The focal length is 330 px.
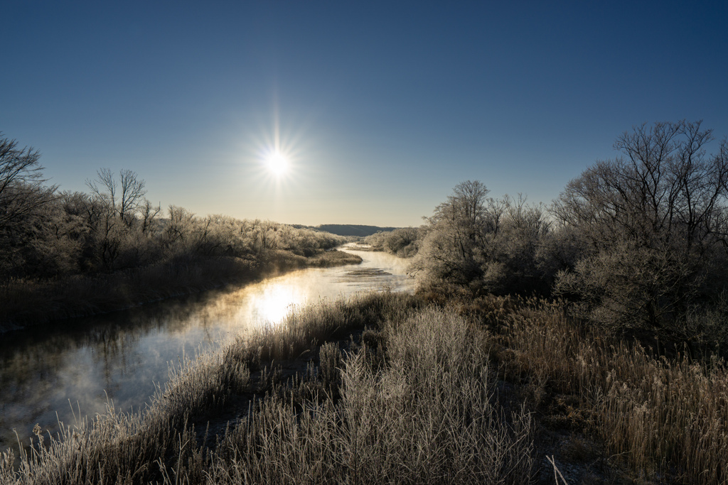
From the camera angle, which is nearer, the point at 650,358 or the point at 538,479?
the point at 538,479

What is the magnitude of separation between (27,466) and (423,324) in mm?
6194

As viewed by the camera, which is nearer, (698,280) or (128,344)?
(698,280)

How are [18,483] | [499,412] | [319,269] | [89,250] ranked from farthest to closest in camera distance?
[319,269] > [89,250] > [499,412] > [18,483]

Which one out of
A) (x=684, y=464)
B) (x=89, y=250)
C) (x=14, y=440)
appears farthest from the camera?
(x=89, y=250)

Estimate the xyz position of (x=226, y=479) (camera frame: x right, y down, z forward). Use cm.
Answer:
(-120, 207, 292)

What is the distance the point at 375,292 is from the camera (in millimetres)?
15367

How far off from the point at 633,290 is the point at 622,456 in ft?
19.5

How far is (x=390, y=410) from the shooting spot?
133 inches

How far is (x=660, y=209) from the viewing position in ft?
33.6

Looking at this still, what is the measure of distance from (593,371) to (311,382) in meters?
4.66

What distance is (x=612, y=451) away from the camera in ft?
12.3

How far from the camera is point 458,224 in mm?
19391

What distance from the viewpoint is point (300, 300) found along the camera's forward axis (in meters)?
17.6

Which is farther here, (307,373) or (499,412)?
(307,373)

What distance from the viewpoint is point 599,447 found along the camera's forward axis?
12.8ft

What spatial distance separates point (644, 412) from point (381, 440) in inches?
124

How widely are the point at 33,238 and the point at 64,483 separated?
650 inches

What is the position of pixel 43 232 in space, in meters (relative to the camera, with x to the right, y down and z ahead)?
(-14.73, -0.46, 15.37)

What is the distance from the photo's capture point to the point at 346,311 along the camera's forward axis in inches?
470

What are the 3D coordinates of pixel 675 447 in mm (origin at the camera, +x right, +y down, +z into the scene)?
(3321, 2194, 3574)

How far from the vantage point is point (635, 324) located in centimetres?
798

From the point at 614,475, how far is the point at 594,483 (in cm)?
24
